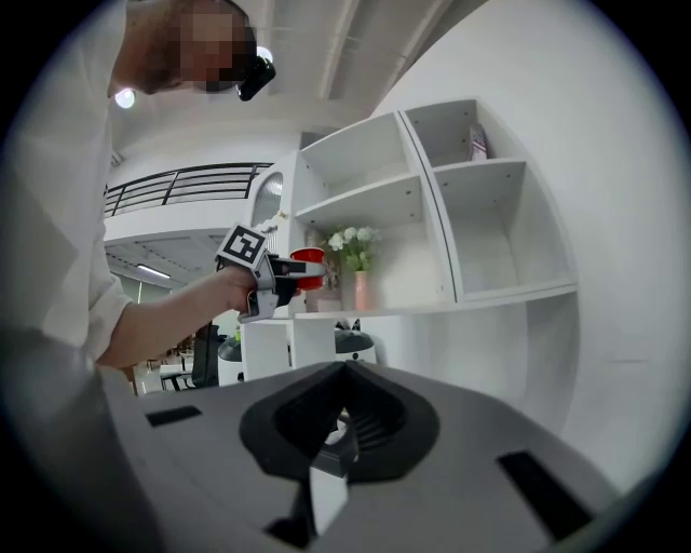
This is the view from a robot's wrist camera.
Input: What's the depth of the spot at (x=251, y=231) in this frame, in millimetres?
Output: 235mm
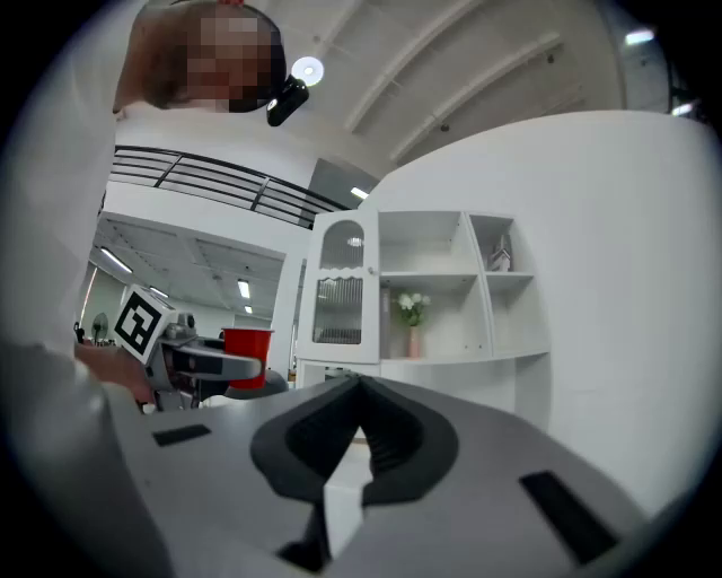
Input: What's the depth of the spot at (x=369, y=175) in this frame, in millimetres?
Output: 3290mm
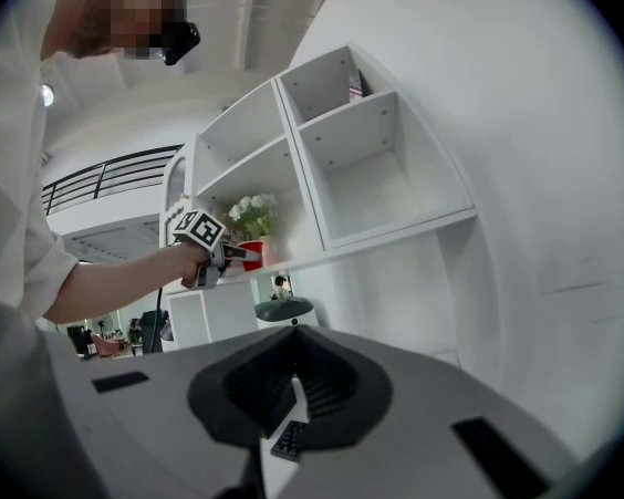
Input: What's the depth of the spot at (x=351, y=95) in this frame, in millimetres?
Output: 381mm
